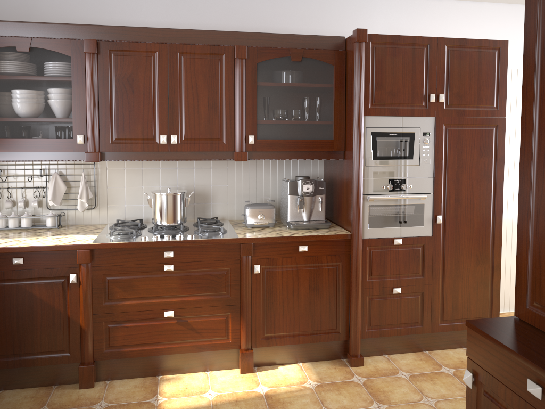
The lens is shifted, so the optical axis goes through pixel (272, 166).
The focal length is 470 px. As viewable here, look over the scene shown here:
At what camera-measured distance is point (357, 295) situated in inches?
113

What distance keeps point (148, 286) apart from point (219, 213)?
31.5 inches

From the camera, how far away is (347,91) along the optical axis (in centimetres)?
295

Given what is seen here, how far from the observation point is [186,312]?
2739 millimetres

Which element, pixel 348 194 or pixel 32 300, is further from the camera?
pixel 348 194

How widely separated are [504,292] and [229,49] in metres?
2.91

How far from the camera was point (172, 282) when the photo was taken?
2.71m

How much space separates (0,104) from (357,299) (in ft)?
7.67

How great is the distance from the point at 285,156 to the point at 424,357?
1.56m

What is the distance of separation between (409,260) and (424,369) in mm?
648

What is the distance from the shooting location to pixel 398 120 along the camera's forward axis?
2934 millimetres

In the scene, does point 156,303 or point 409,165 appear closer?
point 156,303

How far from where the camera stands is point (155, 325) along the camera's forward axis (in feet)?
8.88

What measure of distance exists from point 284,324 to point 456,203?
4.39ft

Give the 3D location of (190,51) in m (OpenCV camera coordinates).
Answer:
(-0.48, -0.68, 2.77)

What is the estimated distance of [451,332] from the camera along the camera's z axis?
311cm

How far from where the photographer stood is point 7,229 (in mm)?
2929

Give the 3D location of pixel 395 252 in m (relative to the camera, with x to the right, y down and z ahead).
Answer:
(0.78, 0.54, 2.97)

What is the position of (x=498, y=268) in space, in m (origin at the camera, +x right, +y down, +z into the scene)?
(1.50, 0.68, 3.12)

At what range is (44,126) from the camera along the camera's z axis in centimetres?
264

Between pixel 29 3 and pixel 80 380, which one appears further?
pixel 29 3
